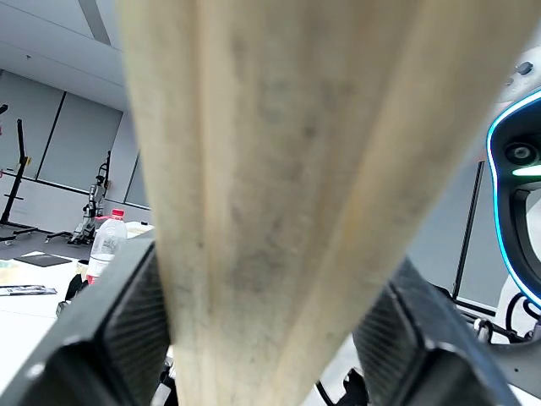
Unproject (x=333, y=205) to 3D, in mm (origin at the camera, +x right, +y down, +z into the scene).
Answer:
(11, -2, 46)

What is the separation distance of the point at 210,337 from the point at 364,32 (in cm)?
7.1

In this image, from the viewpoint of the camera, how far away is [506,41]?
0.032 metres

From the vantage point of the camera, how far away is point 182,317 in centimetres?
6.7

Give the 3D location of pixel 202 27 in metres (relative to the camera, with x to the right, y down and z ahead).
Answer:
(-0.009, -0.024, 0.033)

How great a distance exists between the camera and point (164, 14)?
0.033m

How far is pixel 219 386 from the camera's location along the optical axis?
0.081 meters

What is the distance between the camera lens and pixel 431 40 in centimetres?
3.3

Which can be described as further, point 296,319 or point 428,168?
point 296,319

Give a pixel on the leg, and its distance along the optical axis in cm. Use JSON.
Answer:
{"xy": [270, 168], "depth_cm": 4.1}

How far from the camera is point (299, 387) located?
7.9 centimetres

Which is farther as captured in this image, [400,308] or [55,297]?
[55,297]

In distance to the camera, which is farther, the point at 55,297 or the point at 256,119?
the point at 55,297

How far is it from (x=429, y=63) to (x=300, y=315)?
5.4 centimetres

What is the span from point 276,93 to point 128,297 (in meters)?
0.050

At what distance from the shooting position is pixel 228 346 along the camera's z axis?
6.8 centimetres

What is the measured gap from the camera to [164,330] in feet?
0.225
